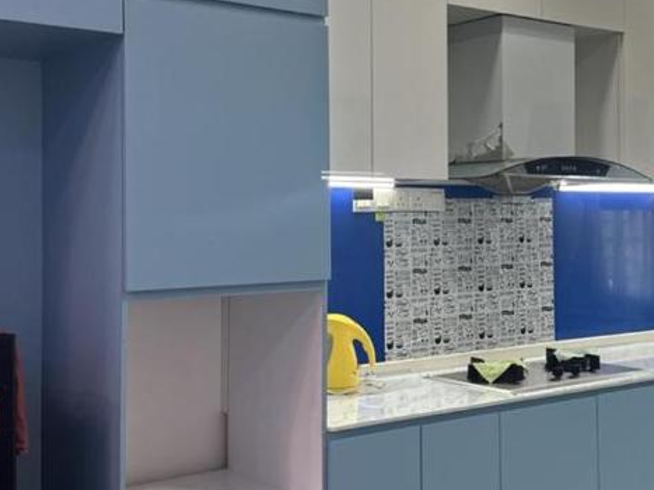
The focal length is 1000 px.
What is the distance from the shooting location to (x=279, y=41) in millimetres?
2669

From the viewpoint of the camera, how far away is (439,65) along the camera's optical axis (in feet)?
10.8

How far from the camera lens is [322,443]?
109 inches

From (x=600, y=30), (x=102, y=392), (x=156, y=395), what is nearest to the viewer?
(x=102, y=392)

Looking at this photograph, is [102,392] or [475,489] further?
[475,489]

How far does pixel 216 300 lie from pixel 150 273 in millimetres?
693

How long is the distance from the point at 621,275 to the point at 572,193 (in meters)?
0.47

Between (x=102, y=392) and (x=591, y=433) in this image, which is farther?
(x=591, y=433)

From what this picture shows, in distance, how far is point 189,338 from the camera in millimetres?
3119

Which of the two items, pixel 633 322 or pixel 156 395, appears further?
pixel 633 322

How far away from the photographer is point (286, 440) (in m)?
2.91

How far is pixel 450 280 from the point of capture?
3.80m

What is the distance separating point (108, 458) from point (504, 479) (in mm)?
1289

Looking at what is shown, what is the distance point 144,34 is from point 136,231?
1.57 ft

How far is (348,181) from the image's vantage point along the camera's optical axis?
336 cm

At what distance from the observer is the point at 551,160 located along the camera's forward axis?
344 cm

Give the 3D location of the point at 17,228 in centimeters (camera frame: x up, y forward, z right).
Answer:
(5, 283, -84)

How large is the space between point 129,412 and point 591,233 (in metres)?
2.17

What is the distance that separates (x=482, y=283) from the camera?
389 cm

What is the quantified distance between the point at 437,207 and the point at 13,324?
1.61 m

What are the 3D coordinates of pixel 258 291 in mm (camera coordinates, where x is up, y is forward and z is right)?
(-122, 2670, -178)

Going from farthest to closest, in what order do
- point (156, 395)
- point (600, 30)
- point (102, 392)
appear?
1. point (600, 30)
2. point (156, 395)
3. point (102, 392)

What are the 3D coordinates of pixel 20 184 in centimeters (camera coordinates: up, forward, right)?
(17, 283, -84)
